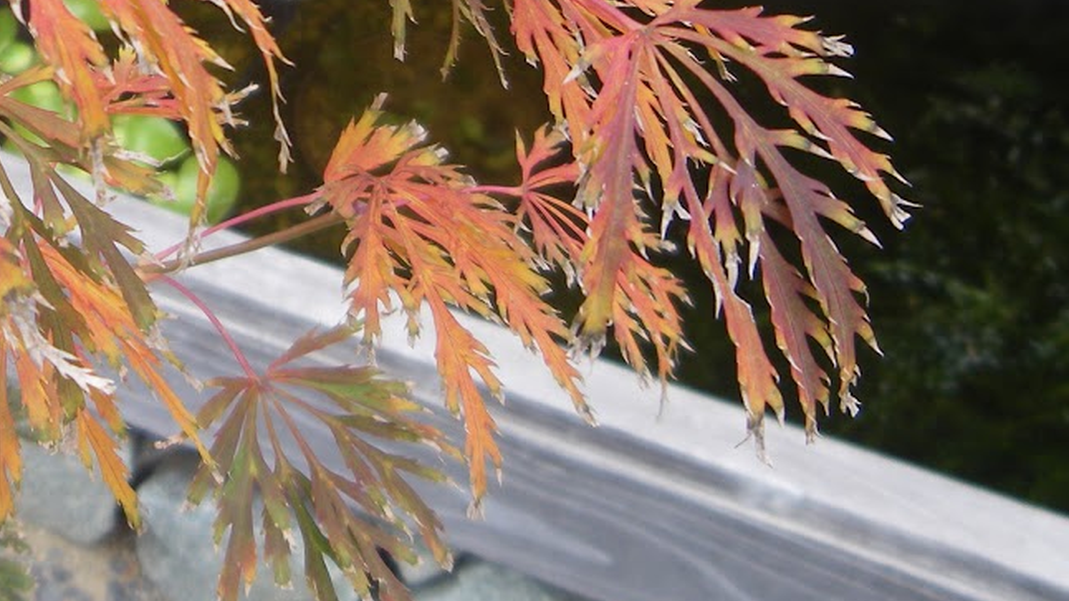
From the lens, the laceleaf maple leaf at 441,265 is about 0.509 m away.
Relative to the camera, pixel 846,583 sits at a depth of 0.760 m.
The range from the camera to pixel 604,517 is 0.792 m.
The z-distance from the camera to pixel 742,575 is 0.780 m.
